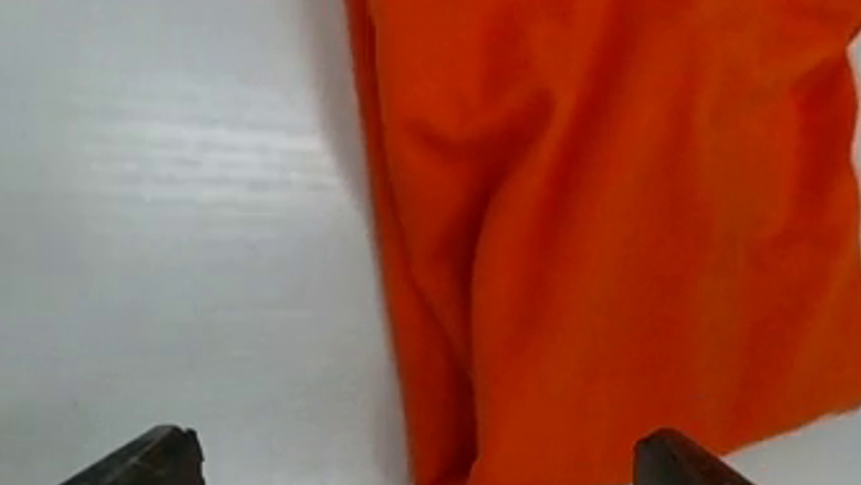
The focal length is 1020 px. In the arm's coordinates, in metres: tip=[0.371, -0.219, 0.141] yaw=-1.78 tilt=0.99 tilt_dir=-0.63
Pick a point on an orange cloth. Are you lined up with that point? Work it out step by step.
Orange cloth: pixel (610, 6)
Spot straight below the gripper: (181, 389)
Offset right in the image ≈ 0.113 m
Offset up in the image ≈ 0.104 m
Image right, in the arm's axes = (cos(yaw), sin(yaw)) = (cos(-1.78), sin(-1.78)) = (-0.208, -0.978)
Image up, in the arm's axes = (-sin(yaw), cos(yaw)) = (0.978, -0.208)
Move = offset right × image right + offset up × image up = 0.113 × (-0.208, -0.978) + 0.104 × (0.978, -0.208) = (0.078, -0.132) m
New position = tip + move = (0.371, -0.219) + (0.078, -0.132) = (0.449, -0.351) m
Length of the move = √(0.078² + (-0.132)²) = 0.153 m
Lined up (within 0.02 m)? 0.153 ≥ 0.02, so no
